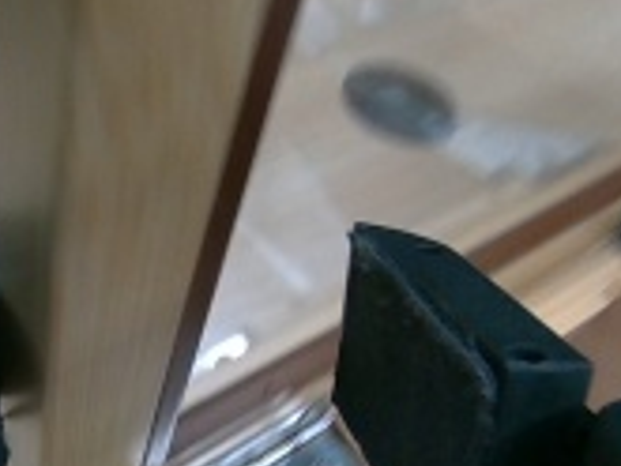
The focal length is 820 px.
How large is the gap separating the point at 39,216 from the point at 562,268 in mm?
159

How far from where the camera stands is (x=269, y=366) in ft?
0.484

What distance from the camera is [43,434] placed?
92 millimetres

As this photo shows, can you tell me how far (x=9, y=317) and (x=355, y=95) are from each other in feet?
0.915

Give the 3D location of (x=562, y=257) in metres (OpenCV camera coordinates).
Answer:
(0.057, 0.006, 0.209)

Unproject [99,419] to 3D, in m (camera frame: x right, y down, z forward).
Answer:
(-0.026, 0.023, 0.097)

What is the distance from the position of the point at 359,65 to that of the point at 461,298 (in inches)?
11.12

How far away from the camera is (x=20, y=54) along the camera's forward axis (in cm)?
6.8

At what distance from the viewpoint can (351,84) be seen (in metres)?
0.355

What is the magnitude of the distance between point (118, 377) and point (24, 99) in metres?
0.038

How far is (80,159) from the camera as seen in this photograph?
0.232ft

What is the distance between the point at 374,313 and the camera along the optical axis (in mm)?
103

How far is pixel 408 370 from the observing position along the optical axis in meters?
0.096

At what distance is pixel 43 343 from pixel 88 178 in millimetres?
22

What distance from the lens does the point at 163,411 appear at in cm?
11.1

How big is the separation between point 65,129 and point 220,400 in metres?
0.082

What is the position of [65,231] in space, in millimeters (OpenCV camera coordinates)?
(-23, 0, 75)

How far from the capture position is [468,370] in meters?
0.084
